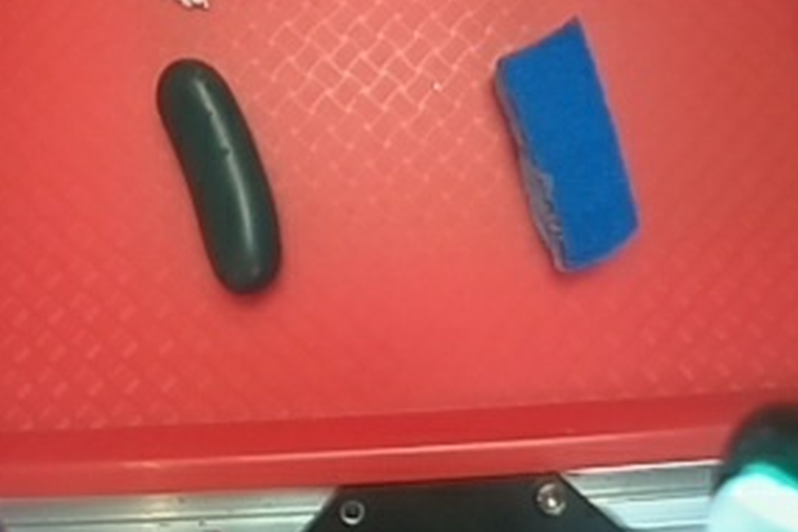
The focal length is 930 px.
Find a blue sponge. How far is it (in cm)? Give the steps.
Position in the image: (567, 138)
Edge pixels: (537, 44), (600, 261)
Size in pixels = √((600 - 537)² + (261 - 44)²) = 226 px
Physical size ≈ 7.0 cm
Distance = focal length × physical size / size in pixels = 930 × 7.0 / 226 = 28.8 cm
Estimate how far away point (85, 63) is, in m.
0.30
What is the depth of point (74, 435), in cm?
29.1
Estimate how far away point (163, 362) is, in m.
0.30
